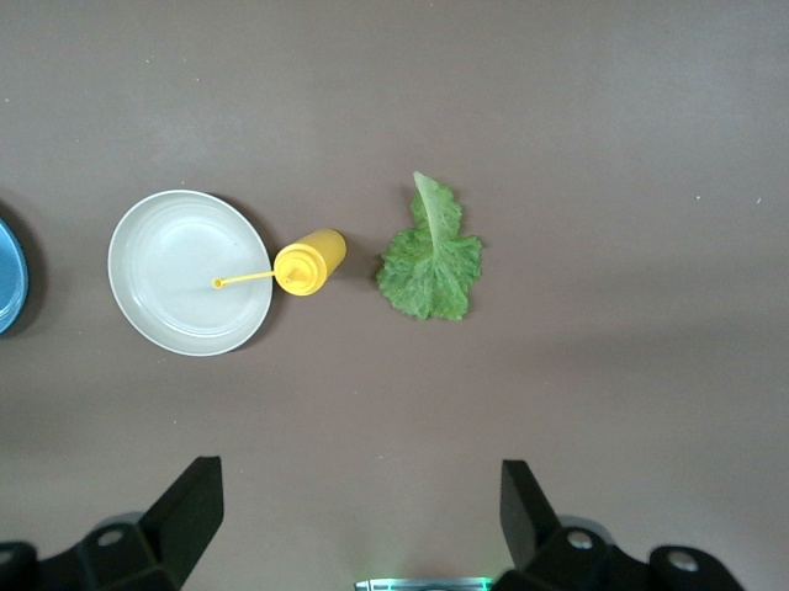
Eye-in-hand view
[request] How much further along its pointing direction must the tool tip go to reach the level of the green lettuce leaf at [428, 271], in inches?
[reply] 15.2 inches.
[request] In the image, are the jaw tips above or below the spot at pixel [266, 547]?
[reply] Above.
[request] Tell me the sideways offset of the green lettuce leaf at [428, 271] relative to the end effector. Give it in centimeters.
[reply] 4.9 centimeters to the right.
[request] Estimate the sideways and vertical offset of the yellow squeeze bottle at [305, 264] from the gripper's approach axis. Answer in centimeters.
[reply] 6.7 centimeters to the left, 5.9 centimeters up.
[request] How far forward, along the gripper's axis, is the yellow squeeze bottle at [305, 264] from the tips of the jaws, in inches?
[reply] 10.2 inches.
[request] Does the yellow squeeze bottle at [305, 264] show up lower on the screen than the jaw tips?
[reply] No.
